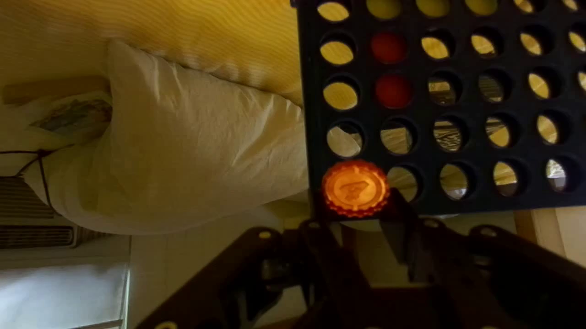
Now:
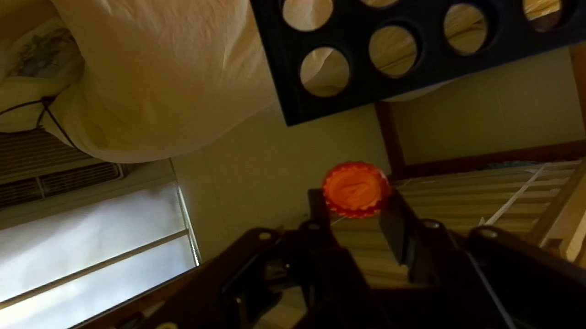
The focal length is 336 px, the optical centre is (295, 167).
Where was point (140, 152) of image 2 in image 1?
[123, 223]
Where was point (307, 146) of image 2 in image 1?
hidden
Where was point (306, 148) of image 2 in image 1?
hidden
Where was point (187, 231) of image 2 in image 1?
[120, 322]
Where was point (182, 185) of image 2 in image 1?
[133, 269]
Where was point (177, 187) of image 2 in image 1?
[127, 270]
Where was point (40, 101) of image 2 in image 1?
[35, 152]
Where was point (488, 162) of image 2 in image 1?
hidden
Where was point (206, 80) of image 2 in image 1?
[214, 171]
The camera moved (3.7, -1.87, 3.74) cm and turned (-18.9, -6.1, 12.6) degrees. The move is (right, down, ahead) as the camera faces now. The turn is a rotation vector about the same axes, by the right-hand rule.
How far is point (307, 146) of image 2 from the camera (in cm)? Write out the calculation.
Same point in image 1: hidden, so can't triangulate
Estimated depth: about 171.9 cm
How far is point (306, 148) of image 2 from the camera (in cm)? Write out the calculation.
Same point in image 1: hidden, so can't triangulate
Estimated depth: about 171.3 cm
